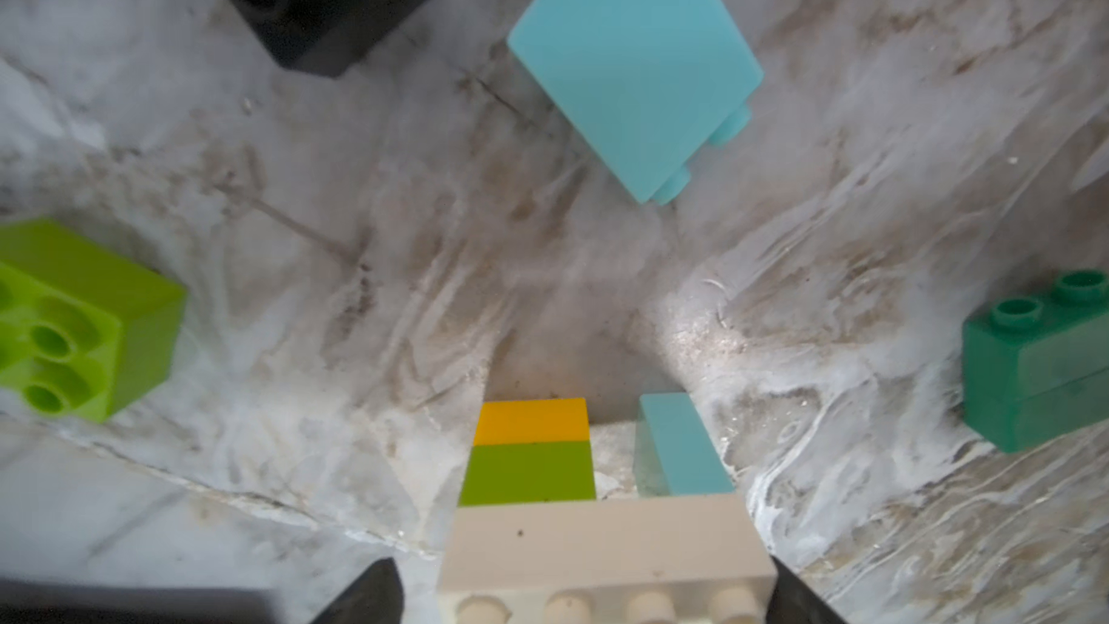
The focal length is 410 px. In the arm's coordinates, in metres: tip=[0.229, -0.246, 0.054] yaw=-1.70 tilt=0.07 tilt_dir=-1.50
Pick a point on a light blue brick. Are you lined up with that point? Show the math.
Light blue brick: at (680, 448)
Going straight down, the gripper lands at: (575, 577)
Offset right in the picture ≈ 0.029 m
Offset up in the picture ≈ 0.018 m
Picture right, in the arm's axes = (cos(yaw), sin(yaw)) = (cos(-1.70), sin(-1.70)) = (-0.129, -0.992)
Picture up, in the arm's axes = (-sin(yaw), cos(yaw)) = (0.992, -0.129)
Move = offset right × picture right + offset up × picture up = 0.029 × (-0.129, -0.992) + 0.018 × (0.992, -0.129) = (0.014, -0.031) m
Target = tip + move = (0.229, -0.246) + (0.014, -0.031) = (0.243, -0.277) m
Distance to move = √(0.014² + (-0.031)²) = 0.034 m
Lined up (within 0.02 m)? 0.034 ≥ 0.02, so no
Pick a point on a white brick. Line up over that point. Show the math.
White brick: at (605, 548)
Going straight down, the gripper lands at: (575, 577)
Offset right in the picture ≈ 0.005 m
Offset up in the picture ≈ 0.018 m
Picture right, in the arm's axes = (cos(yaw), sin(yaw)) = (cos(-1.70), sin(-1.70)) = (-0.129, -0.992)
Picture up, in the arm's axes = (-sin(yaw), cos(yaw)) = (0.992, -0.129)
Move = offset right × picture right + offset up × picture up = 0.005 × (-0.129, -0.992) + 0.018 × (0.992, -0.129) = (0.017, -0.007) m
Target = tip + move = (0.229, -0.246) + (0.017, -0.007) = (0.246, -0.253) m
Distance to move = √(0.017² + (-0.007)²) = 0.018 m
Lined up already (within 0.02 m)? 0.018 < 0.02, so yes
